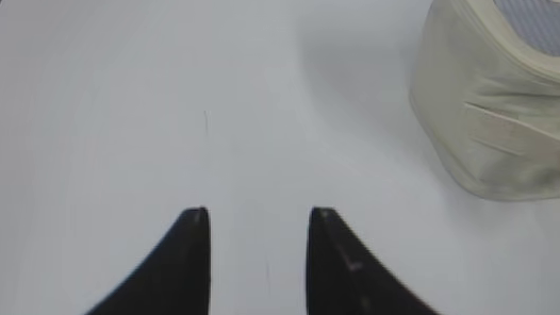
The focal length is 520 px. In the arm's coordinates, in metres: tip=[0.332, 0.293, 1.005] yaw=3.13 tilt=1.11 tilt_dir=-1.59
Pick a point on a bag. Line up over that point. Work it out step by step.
Bag: pixel (496, 119)
Spot straight below the gripper: below the image
Gap right in the image ≈ 0.167 m
Gap up in the image ≈ 0.176 m
Image right, in the arm's axes = (cos(yaw), sin(yaw)) = (cos(3.13), sin(3.13)) = (-1.000, 0.012)
Image up, in the arm's axes = (-sin(yaw), cos(yaw)) = (-0.012, -1.000)
Move = gap right × image right + gap up × image up = 0.167 × (-1.000, 0.012) + 0.176 × (-0.012, -1.000) = (-0.169, -0.174) m
Goal = tip + move = (0.332, 0.293) + (-0.169, -0.174) = (0.163, 0.119) m
Distance to move = √((-0.169)² + (-0.174)²) = 0.243 m
Lined up before moving (within 0.02 m)? 0.243 ≥ 0.02, so no
